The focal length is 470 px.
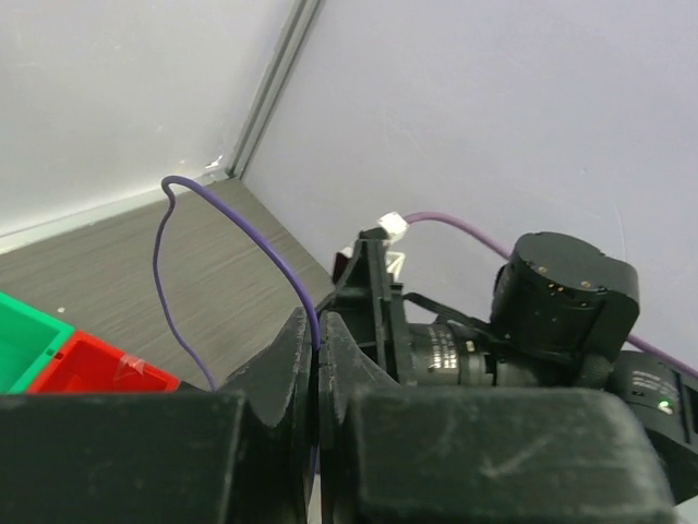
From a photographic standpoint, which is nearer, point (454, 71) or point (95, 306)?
point (95, 306)

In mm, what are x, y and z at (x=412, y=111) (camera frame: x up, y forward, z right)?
(213, 677, 90)

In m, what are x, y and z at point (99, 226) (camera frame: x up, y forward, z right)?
(0.051, 0.657, -0.359)

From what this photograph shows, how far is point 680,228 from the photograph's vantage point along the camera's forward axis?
1.824 feet

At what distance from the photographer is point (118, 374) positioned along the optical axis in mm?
489

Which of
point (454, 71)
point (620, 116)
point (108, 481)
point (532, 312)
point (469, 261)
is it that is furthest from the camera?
point (469, 261)

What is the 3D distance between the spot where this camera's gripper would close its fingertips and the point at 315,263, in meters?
0.680

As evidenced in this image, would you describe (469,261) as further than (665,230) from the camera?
Yes

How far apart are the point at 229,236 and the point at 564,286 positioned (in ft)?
1.985

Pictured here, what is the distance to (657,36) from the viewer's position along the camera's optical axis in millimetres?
505

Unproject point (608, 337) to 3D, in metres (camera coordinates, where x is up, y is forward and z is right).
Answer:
(-0.042, 0.265, 0.142)

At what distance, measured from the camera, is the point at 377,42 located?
668mm

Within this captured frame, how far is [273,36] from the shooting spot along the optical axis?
27.90 inches

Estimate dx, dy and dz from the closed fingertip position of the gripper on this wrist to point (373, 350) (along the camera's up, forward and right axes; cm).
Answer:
(-2.8, 10.3, 2.4)

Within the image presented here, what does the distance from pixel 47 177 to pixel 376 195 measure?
1.523ft

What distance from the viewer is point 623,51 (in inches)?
20.68

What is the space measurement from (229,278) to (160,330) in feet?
0.463

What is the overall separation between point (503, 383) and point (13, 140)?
0.557m

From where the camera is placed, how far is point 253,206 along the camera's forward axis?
0.845 metres

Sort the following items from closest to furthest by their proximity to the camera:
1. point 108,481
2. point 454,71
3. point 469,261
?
point 108,481 < point 454,71 < point 469,261

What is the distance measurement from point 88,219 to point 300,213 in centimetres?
34.8

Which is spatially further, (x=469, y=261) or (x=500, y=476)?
(x=469, y=261)

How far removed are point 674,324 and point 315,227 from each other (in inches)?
21.24

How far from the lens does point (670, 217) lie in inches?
21.93

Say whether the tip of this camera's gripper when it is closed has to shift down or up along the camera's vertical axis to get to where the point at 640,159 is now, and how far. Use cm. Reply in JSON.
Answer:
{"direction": "up", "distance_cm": 13.5}

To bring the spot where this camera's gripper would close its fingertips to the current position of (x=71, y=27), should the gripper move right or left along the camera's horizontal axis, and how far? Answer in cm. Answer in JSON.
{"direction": "left", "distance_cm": 27.3}

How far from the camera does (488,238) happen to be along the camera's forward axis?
2.225ft
